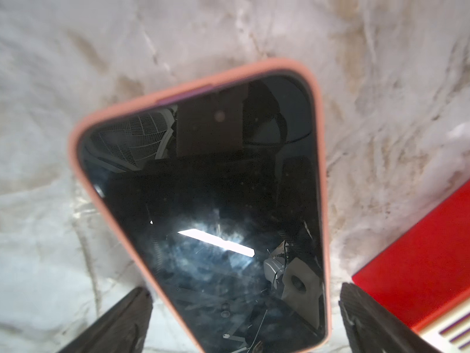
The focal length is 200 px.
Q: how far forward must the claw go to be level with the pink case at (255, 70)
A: 0.3 in
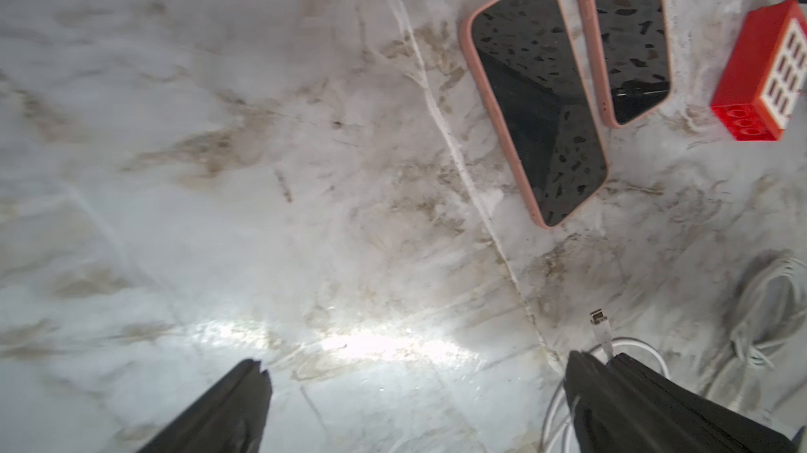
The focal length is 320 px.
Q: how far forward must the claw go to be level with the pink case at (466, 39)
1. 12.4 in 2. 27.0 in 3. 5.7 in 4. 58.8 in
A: 3
